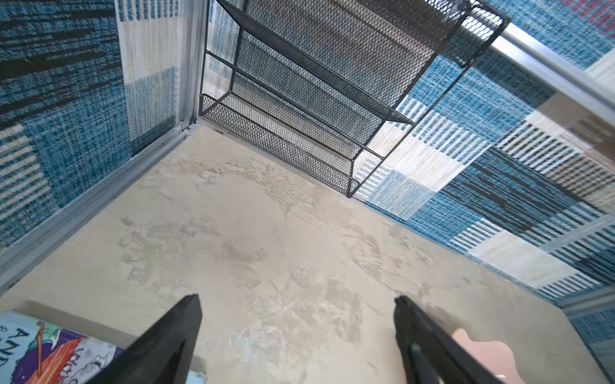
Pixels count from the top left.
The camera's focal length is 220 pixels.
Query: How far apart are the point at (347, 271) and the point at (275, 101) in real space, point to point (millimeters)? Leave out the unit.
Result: 358
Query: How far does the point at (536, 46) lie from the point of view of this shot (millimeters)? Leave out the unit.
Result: 330
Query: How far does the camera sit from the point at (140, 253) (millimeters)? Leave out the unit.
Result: 289
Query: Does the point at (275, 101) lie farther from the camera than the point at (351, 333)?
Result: Yes
